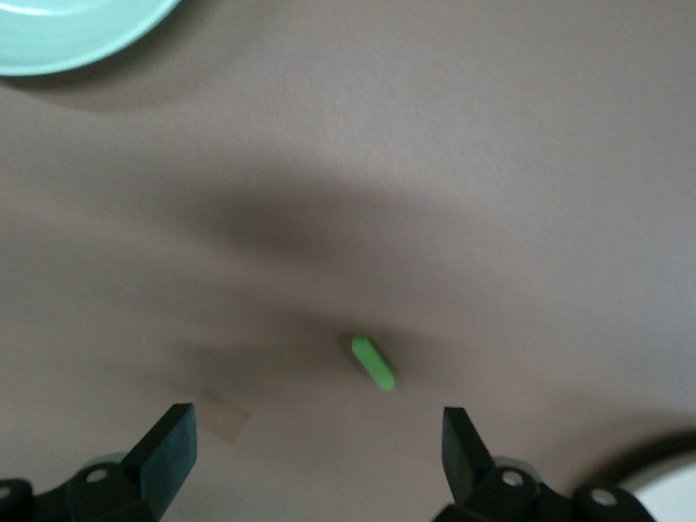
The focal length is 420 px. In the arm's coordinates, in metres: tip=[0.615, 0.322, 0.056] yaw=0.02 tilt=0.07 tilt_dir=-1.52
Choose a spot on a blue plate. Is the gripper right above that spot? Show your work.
Blue plate: pixel (47, 35)
Going straight down, the gripper lands at: (329, 352)
Offset right in the image ≈ -0.118 m
Offset up in the image ≈ 0.154 m
Image right, in the arm's axes = (cos(yaw), sin(yaw)) = (cos(0.02), sin(0.02)) = (1.000, 0.020)
Image up, in the arm's axes = (-sin(yaw), cos(yaw)) = (-0.020, 1.000)
Move = offset right · image right + offset up · image up = -0.118 · (1.000, 0.020) + 0.154 · (-0.020, 1.000) = (-0.121, 0.152) m
Target = tip + move = (0.615, 0.322) + (-0.121, 0.152) = (0.494, 0.474) m
Length of the move = √((-0.121)² + 0.152²) = 0.194 m
Lined up (within 0.02 m)? 0.194 ≥ 0.02, so no
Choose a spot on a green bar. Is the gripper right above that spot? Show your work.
Green bar: pixel (365, 350)
Going straight down, the gripper lands at: (329, 352)
Offset right in the image ≈ 0.019 m
Offset up in the image ≈ 0.004 m
Image right, in the arm's axes = (cos(yaw), sin(yaw)) = (cos(0.02), sin(0.02)) = (1.000, 0.020)
Image up, in the arm's axes = (-sin(yaw), cos(yaw)) = (-0.020, 1.000)
Move = offset right · image right + offset up · image up = 0.019 · (1.000, 0.020) + 0.004 · (-0.020, 1.000) = (0.019, 0.004) m
Target = tip + move = (0.615, 0.322) + (0.019, 0.004) = (0.634, 0.326) m
Length of the move = √(0.019² + 0.004²) = 0.019 m
Lined up (within 0.02 m)? 0.019 < 0.02, so yes
